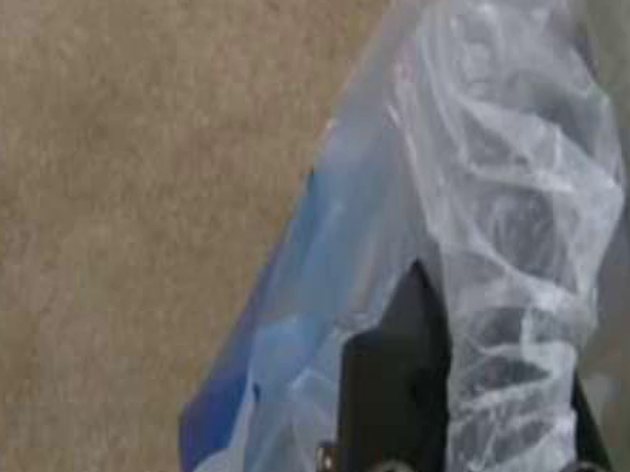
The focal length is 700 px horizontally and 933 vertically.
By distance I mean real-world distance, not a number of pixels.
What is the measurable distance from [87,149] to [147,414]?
15.9 centimetres

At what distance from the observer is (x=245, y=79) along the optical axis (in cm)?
55.6

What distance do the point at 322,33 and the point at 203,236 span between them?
0.597 feet

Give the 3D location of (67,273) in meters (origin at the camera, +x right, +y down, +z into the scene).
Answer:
(-0.158, 0.019, 0.462)

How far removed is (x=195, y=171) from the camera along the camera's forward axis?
0.51 meters

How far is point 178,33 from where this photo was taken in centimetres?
56.6

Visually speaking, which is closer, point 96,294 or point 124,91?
point 96,294

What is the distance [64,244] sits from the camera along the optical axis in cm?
47.1

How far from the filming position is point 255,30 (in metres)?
0.58

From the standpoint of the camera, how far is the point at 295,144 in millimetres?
534

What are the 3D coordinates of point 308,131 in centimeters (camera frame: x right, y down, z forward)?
(-0.4, -5.9, 54.1)

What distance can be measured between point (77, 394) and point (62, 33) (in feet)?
0.74

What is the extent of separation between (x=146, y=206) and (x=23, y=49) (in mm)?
136

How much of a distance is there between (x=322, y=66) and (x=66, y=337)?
25.6 centimetres

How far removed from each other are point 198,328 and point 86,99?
16.3cm

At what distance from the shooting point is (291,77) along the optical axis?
22.14 inches

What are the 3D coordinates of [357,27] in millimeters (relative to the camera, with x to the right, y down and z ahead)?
(37, -130, 596)

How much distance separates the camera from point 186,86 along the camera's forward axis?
1.783 ft

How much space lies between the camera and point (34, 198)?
484mm
